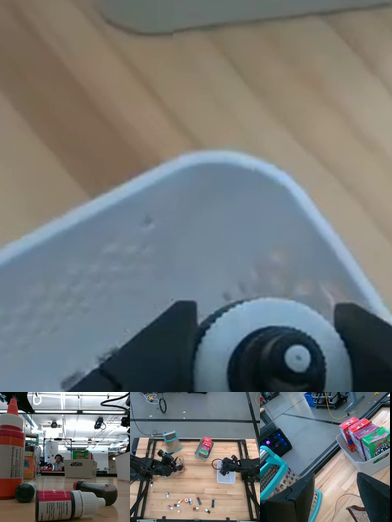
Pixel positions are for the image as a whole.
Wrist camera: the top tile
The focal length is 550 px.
Distance of the surface at <54, 139> from the lens?
=> Around 22.3cm.
What distance separates the small bottle at <270, 368> from the camera?
=> The small bottle at <270, 368> sits about 8.2cm away.
What's the depth to the surface at <343, 133>?
=> 24.6cm, roughly.
Which is nearer to us in this shot, the surface at <207, 216> or the surface at <121, 111>?
=> Should be the surface at <207, 216>.
Roughly how far is the small bottle at <270, 368> from the surface at <343, 133> in the actual scene?
=> roughly 18.1cm
Is the camera closer to the surface at <274, 136> than to the surface at <12, 279>?
=> no
I'd like the distance from the camera to the surface at <307, 377>.
=> Looks like 8.2cm.
